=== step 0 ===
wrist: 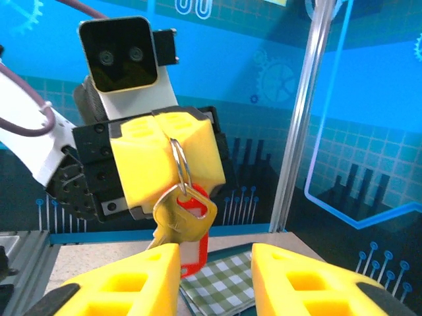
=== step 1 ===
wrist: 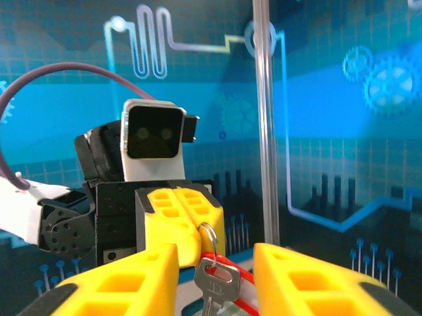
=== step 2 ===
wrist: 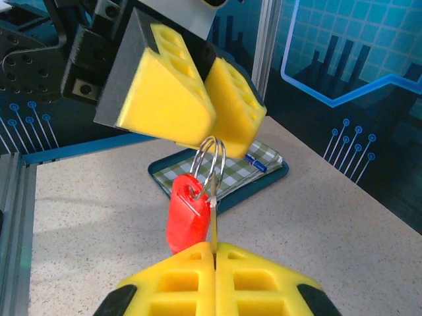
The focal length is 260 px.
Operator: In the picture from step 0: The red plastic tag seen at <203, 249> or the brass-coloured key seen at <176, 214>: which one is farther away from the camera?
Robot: the red plastic tag
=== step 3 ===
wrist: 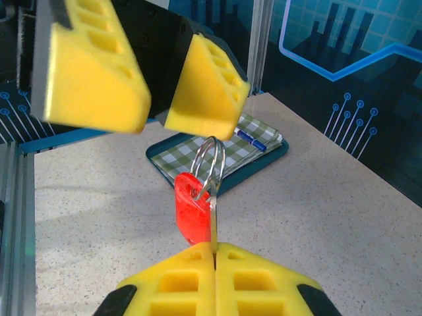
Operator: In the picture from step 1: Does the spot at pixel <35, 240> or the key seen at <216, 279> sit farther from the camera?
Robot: the spot at pixel <35, 240>
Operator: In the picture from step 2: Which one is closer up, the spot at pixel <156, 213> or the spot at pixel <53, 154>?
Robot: the spot at pixel <156, 213>
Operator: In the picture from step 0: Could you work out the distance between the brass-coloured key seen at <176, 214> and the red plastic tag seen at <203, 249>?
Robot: 3.7 cm
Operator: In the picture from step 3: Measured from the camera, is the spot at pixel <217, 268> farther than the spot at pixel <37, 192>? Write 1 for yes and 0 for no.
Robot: 0
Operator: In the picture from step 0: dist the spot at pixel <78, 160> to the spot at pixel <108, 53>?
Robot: 14.7 cm
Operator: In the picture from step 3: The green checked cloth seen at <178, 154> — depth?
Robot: 61.7 cm
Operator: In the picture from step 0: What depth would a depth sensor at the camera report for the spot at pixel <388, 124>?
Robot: 60.1 cm
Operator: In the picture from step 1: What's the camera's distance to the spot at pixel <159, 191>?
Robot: 18.0 cm
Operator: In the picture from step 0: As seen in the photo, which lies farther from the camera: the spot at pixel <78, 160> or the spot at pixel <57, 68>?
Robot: the spot at pixel <57, 68>
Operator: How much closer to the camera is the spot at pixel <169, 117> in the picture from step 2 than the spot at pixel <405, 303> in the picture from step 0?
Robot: 44.1 cm
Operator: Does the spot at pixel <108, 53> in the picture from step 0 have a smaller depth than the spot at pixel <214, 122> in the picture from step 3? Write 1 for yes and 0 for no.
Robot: 0
